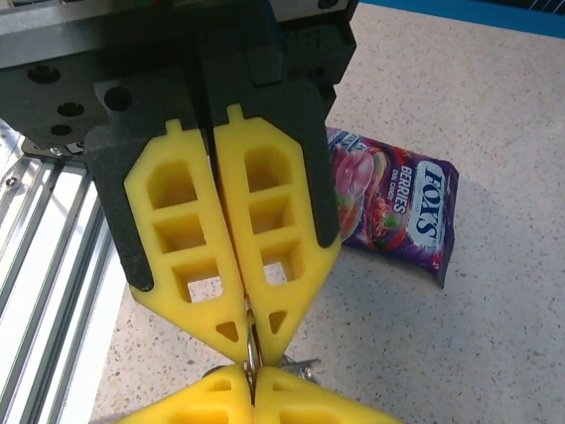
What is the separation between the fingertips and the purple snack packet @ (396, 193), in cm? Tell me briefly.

29.8 centimeters in a straight line.

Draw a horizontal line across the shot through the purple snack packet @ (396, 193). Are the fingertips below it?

Yes.

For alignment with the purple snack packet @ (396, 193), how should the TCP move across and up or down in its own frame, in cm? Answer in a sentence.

It's 13.0 centimeters to the right and 4.2 centimeters down in the gripper's frame.

